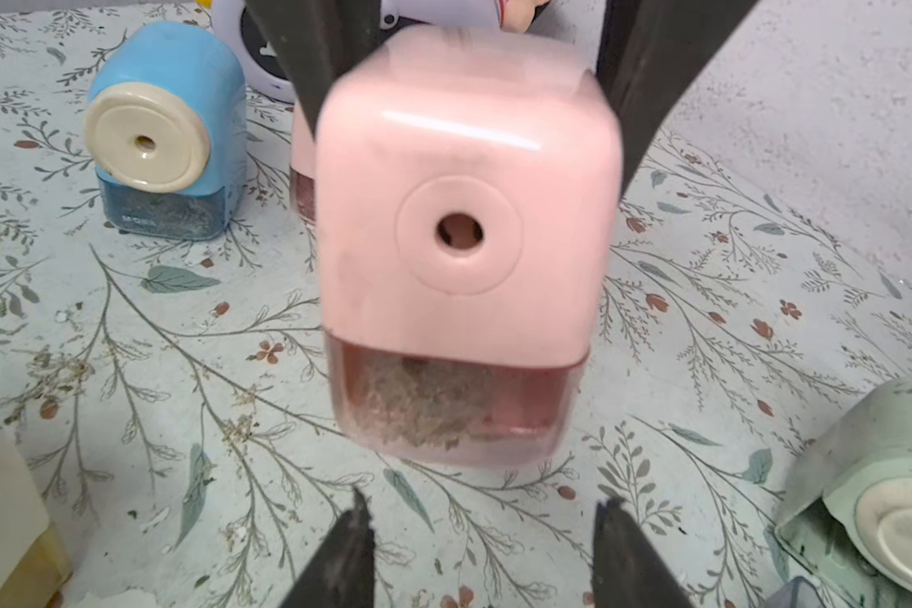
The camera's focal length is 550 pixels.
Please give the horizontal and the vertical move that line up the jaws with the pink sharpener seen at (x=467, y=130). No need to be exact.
left by 3 millimetres / up by 63 millimetres
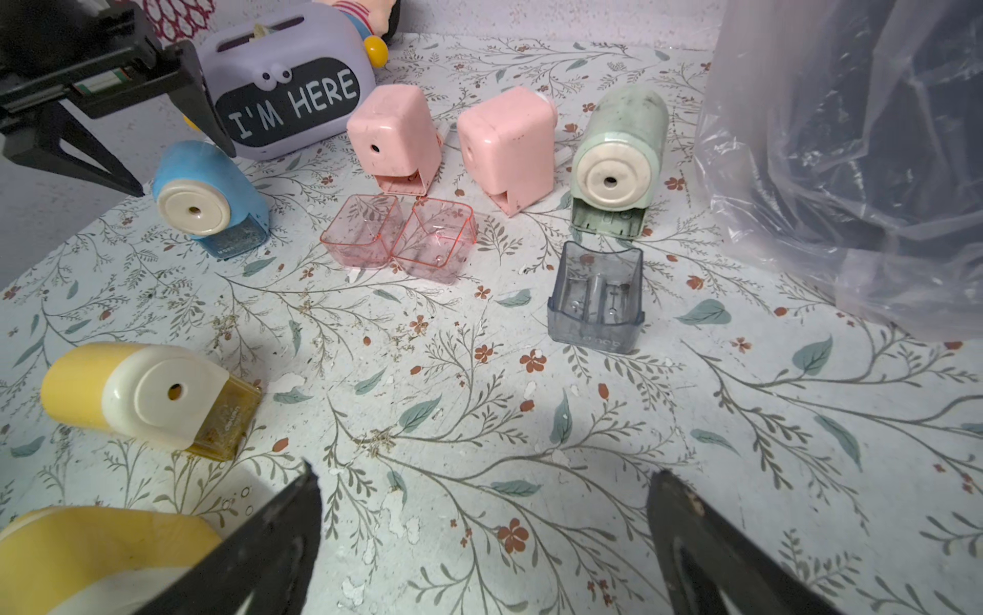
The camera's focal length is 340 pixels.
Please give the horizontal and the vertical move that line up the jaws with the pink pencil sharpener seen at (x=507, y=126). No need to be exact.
right by 12 millimetres / up by 82 millimetres
